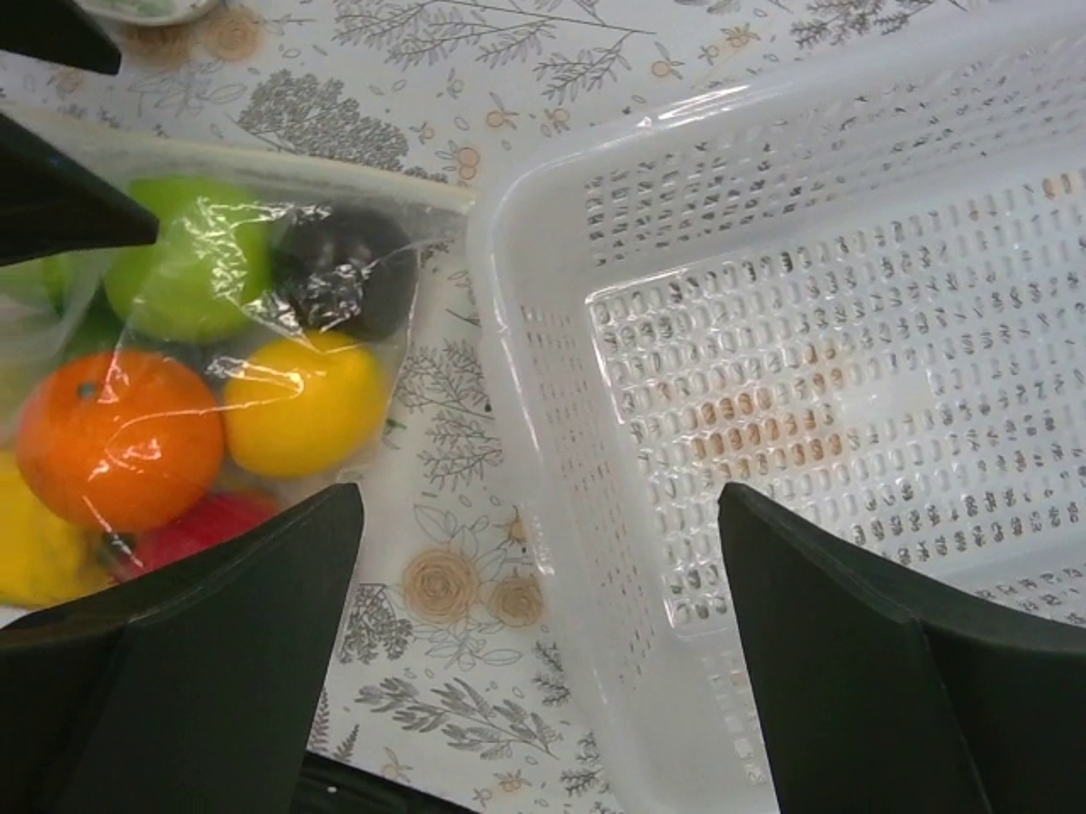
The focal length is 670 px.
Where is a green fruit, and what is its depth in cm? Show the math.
Position in the image: (179, 289)
Edge pixels: (171, 339), (214, 180)
Apparent span = sqrt((214 - 171)**2 + (339 - 180)**2) = 165 px
Real span ~ 7.1 cm
Depth = focal length * real span / apparent span = 670 * 7.1 / 165 = 28.8 cm
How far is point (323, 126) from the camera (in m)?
0.35
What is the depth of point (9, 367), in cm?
28.9
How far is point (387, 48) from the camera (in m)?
0.34
